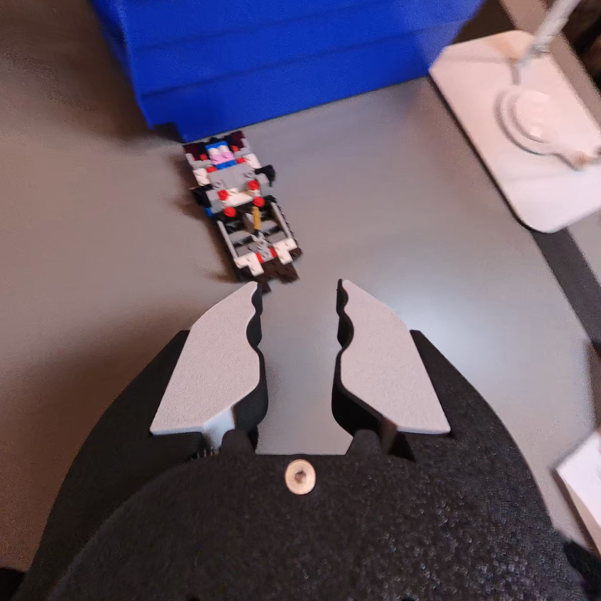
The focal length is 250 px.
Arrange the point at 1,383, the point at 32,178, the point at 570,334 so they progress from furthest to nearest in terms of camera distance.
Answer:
the point at 570,334
the point at 32,178
the point at 1,383

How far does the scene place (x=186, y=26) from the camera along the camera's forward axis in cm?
13.4

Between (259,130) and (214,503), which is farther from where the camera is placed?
(259,130)

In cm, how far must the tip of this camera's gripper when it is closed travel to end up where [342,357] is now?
7.0

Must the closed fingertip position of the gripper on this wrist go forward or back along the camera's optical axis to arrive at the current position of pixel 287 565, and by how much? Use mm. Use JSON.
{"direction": "back", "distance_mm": 105}

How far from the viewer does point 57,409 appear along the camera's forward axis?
164mm

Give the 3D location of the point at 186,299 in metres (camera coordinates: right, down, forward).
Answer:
(-0.086, -0.001, 0.190)

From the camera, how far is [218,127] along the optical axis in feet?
0.70

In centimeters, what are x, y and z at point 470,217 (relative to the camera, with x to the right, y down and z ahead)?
(16.4, -8.0, 24.3)

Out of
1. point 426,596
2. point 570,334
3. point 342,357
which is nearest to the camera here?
point 426,596

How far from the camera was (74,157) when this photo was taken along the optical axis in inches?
7.74

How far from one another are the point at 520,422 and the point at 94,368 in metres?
0.33

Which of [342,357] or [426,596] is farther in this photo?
[342,357]

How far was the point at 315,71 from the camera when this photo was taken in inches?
8.02

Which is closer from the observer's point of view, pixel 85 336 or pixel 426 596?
pixel 426 596

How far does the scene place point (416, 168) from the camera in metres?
0.24

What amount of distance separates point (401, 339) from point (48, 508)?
23.0cm

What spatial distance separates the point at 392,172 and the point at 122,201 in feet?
0.77

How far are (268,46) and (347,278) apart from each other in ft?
0.55

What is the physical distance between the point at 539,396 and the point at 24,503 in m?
0.38

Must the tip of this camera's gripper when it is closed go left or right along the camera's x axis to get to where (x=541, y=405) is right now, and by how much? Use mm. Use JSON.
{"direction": "right", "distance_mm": 207}

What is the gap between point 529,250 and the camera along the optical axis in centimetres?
24.6

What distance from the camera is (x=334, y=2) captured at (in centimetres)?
16.0

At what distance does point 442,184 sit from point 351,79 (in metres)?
0.13

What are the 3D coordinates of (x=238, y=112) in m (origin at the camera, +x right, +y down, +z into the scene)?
(-0.051, -0.154, 0.207)

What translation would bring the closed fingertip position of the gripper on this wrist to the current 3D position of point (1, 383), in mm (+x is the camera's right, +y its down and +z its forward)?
(-192, 62, 18)

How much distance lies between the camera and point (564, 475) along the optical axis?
19.9 cm
